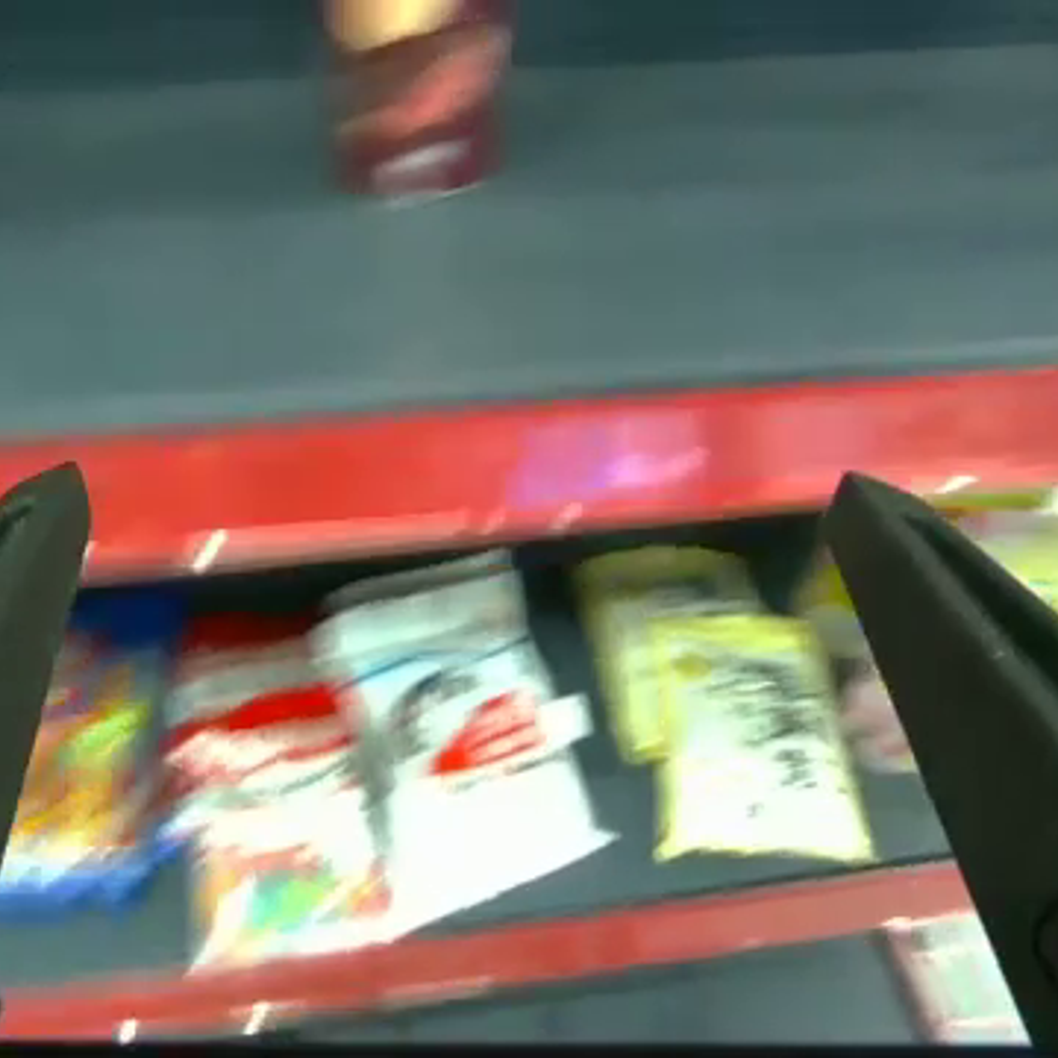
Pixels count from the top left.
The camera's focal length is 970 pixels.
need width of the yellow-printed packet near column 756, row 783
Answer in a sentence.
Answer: The true width of the yellow-printed packet near column 756, row 783 is 124 mm.
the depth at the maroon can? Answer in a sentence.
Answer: The maroon can appears at a camera distance of 368 mm.
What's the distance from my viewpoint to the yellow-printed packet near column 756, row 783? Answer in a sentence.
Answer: In this image, the depth of the yellow-printed packet near column 756, row 783 is roughly 659 mm.
